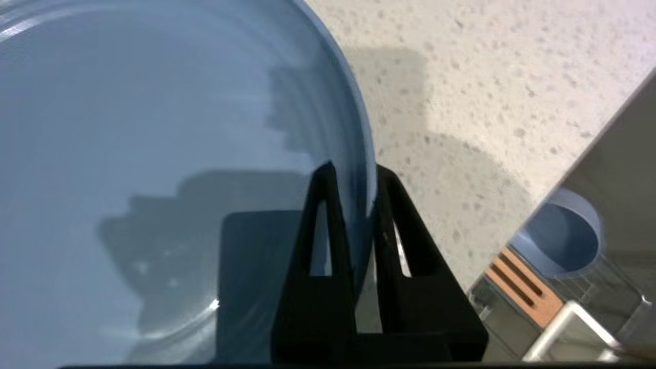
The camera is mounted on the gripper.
The distance of the surface at x=260, y=121 from the light-blue plate at x=154, y=128 is about 4.4 cm.
The light-blue plate at x=154, y=128 is at a depth of 13.9 cm.
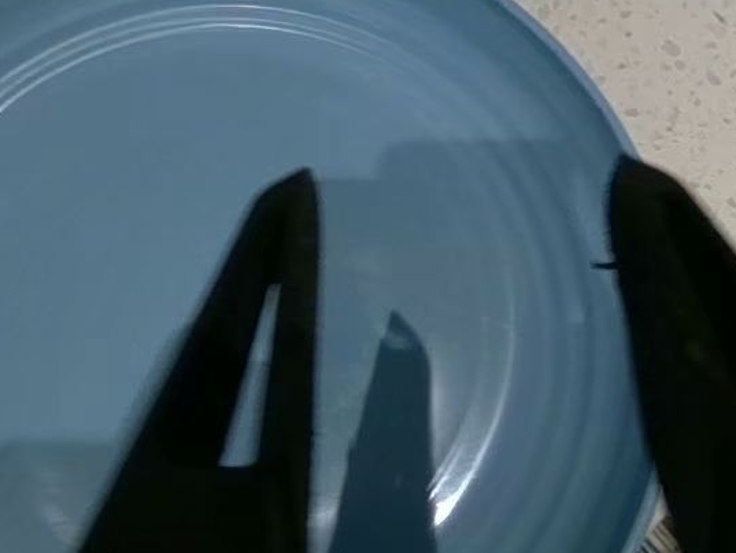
The distance of the light-blue plate at x=62, y=179 from the surface at x=547, y=72 is about 12.0 cm.
The light-blue plate at x=62, y=179 is at a depth of 21.8 cm.
